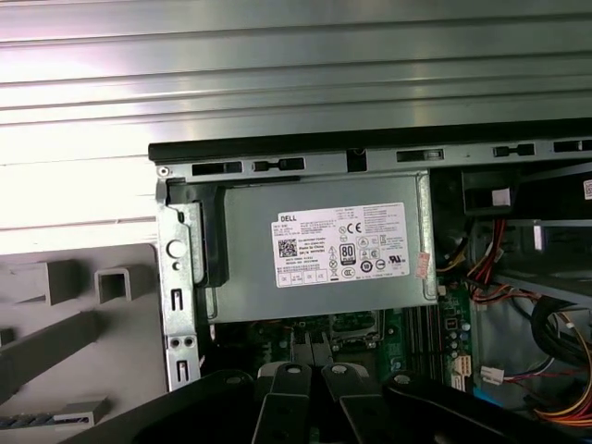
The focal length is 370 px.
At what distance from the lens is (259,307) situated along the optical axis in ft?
0.688

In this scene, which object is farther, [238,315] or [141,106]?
[141,106]

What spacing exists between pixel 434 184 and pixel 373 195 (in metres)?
0.184

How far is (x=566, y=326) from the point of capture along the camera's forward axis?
35.3cm

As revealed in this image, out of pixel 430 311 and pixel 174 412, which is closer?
pixel 174 412

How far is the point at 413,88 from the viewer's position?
369 mm

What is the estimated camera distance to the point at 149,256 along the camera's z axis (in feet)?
1.179

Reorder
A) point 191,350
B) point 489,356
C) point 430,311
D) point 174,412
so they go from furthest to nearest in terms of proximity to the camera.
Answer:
point 489,356
point 430,311
point 191,350
point 174,412

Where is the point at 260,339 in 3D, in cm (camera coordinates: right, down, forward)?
(-3.2, 10.6, 35.1)

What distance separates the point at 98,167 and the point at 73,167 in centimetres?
2.5

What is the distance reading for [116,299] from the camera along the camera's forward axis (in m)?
0.357

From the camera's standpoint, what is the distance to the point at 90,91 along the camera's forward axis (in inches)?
14.13

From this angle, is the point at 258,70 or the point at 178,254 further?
the point at 258,70

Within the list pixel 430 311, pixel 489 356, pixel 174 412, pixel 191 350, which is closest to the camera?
pixel 174 412

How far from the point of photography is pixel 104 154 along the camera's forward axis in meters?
0.360

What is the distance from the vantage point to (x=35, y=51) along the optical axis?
35.7 centimetres

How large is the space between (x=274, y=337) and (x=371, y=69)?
28.2cm

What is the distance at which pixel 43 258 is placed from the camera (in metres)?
0.354

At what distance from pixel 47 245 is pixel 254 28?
29.8 centimetres

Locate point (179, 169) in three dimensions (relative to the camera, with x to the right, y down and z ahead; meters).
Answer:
(-0.061, -0.032, 0.197)

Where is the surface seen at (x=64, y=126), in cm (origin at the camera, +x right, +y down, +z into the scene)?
(-22.7, -10.2, 35.8)

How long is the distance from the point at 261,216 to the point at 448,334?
248mm
